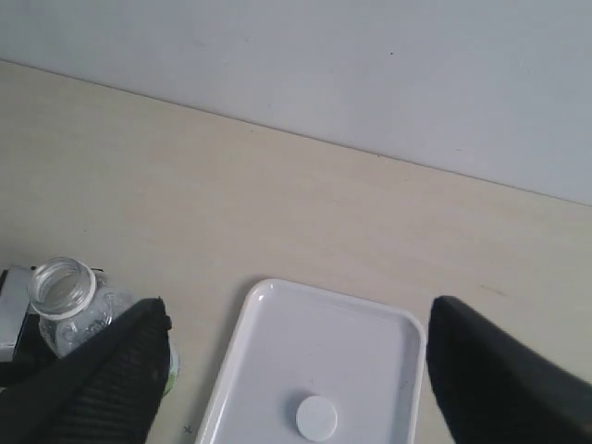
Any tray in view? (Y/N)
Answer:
Y
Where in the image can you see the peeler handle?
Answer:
I can't spot any peeler handle.
